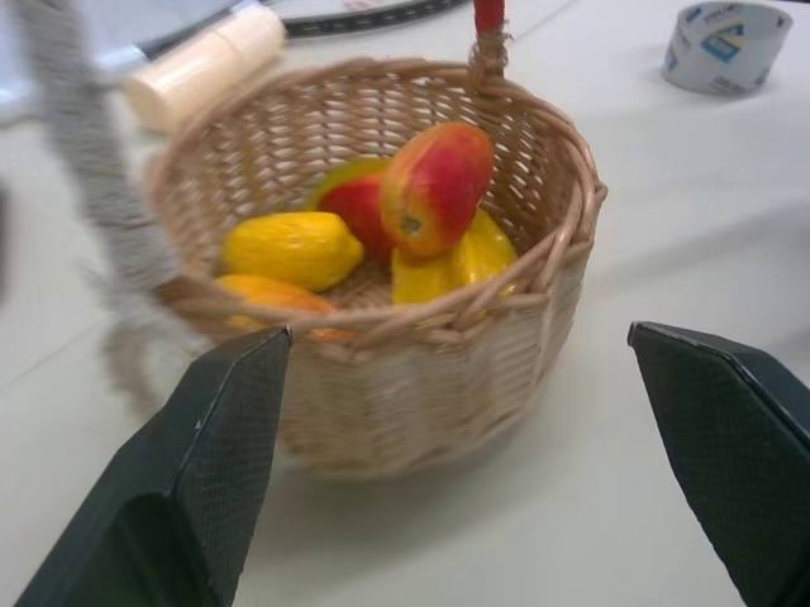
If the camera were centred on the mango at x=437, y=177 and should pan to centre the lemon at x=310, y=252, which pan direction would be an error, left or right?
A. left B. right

B.

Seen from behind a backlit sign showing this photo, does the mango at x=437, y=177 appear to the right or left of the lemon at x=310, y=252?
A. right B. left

B.

